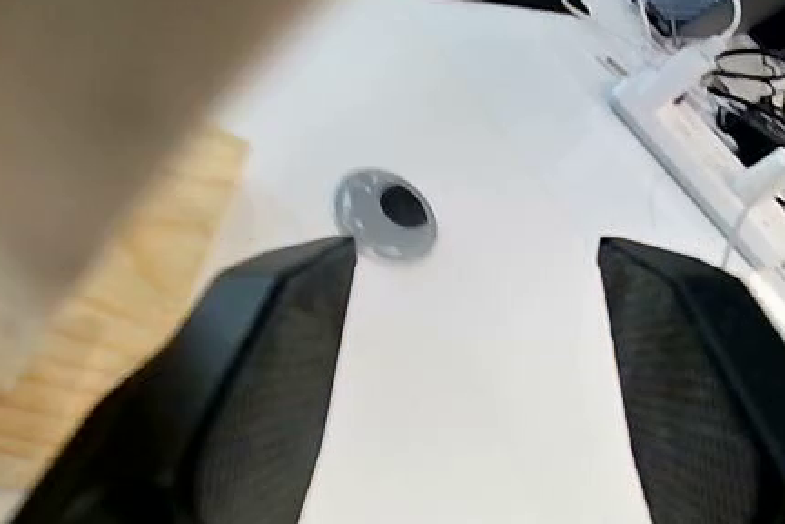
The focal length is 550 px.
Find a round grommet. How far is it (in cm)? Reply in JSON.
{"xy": [389, 219], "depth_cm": 27.5}
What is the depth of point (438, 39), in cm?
41.4
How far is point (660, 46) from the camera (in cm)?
70.2
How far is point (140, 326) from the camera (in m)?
0.185
